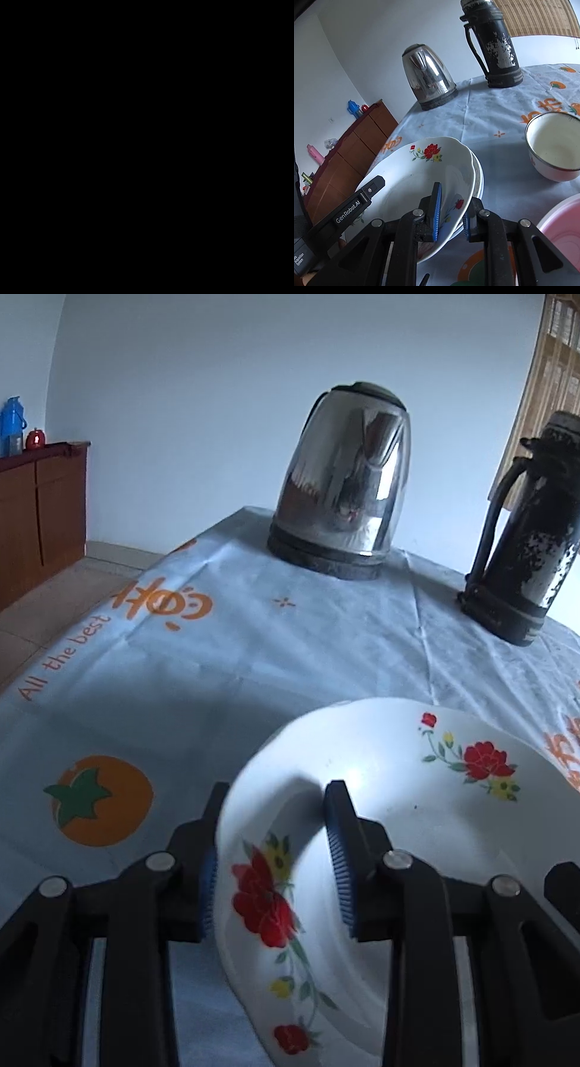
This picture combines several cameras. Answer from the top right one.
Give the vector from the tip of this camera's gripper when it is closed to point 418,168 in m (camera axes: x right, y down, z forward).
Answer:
(-0.041, -0.007, 0.073)

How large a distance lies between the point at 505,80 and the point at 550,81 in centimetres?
16.3

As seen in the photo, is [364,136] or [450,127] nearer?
[450,127]

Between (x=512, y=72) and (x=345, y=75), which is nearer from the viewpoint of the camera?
(x=512, y=72)

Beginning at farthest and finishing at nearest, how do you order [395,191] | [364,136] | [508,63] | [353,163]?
1. [364,136]
2. [353,163]
3. [508,63]
4. [395,191]

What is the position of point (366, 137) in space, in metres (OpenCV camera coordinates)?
(-1.075, -0.098, 1.854)

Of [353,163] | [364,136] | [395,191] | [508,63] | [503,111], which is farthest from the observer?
[364,136]

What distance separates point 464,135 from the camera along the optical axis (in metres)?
0.280

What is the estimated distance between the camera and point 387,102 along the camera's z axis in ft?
7.267

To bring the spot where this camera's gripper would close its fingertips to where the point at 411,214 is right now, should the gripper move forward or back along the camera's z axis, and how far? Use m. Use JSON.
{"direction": "back", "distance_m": 0.050}

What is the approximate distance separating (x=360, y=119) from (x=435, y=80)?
1924mm

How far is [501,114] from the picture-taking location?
27.5 cm

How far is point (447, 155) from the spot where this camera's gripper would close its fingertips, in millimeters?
54

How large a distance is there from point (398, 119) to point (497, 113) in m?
2.363

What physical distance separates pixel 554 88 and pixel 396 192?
0.464 meters

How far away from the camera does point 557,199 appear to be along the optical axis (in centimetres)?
10.2

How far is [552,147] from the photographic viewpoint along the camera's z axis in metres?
0.150

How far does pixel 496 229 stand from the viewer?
56mm

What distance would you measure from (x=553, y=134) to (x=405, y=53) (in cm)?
47.8

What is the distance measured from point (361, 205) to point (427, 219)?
3.03 inches

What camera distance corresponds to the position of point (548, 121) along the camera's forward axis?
14.9cm

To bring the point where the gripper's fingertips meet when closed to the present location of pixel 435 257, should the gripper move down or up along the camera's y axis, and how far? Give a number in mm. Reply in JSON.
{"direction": "down", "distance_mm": 99}

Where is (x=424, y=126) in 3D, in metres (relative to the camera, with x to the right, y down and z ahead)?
(-0.039, -0.050, 0.402)

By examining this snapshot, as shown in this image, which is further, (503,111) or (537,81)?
(537,81)

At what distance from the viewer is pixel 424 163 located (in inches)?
7.72

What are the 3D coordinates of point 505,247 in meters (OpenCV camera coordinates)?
(0.031, 0.048, 0.042)

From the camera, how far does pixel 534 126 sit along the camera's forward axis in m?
0.154
